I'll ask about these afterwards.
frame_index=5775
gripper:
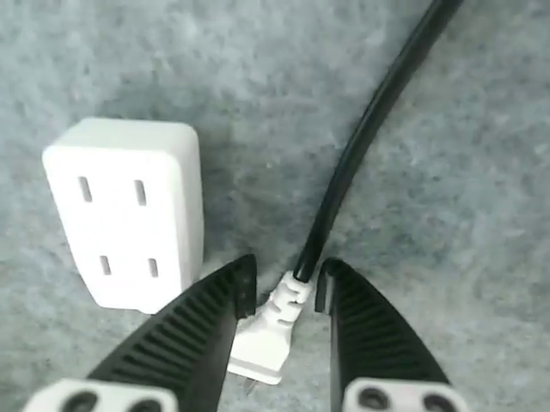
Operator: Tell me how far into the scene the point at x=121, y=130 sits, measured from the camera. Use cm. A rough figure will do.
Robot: ~10 centimetres.
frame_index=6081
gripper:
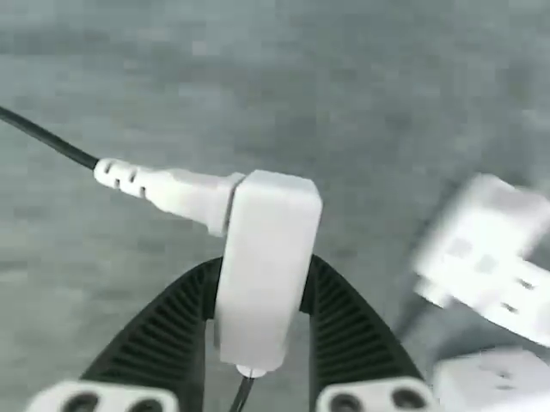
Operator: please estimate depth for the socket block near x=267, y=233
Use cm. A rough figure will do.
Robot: ~11 centimetres.
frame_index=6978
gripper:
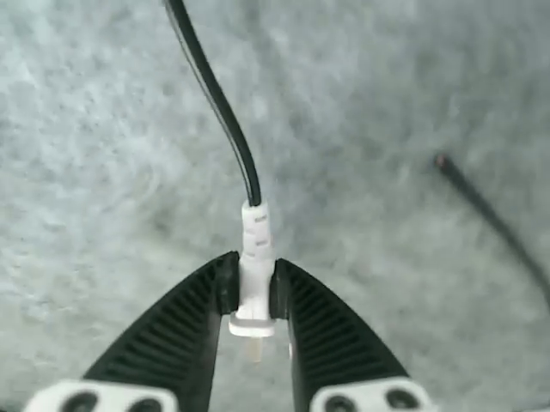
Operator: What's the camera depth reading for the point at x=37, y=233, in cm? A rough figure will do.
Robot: ~16 centimetres.
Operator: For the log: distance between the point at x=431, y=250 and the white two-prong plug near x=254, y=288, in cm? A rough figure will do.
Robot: ~7 centimetres.
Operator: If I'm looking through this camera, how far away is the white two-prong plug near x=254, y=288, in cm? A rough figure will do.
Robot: ~12 centimetres.
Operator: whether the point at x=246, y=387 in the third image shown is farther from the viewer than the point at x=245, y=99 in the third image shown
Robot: Yep.
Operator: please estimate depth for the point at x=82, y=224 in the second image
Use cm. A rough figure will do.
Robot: ~17 centimetres.
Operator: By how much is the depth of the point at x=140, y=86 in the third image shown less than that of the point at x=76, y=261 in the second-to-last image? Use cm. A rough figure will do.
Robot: 5 centimetres.
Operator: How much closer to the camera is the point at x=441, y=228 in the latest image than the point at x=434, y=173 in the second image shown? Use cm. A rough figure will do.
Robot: 3 centimetres.
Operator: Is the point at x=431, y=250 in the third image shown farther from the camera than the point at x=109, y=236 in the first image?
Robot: Yep.
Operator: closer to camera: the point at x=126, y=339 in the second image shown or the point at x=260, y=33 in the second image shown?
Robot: The point at x=126, y=339 in the second image shown.
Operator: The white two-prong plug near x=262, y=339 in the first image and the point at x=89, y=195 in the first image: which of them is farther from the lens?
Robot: The white two-prong plug near x=262, y=339 in the first image.
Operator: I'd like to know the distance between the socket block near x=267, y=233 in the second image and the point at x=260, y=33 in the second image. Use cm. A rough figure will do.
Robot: ~9 centimetres.
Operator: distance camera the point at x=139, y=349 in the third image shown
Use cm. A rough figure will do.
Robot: ~9 centimetres.
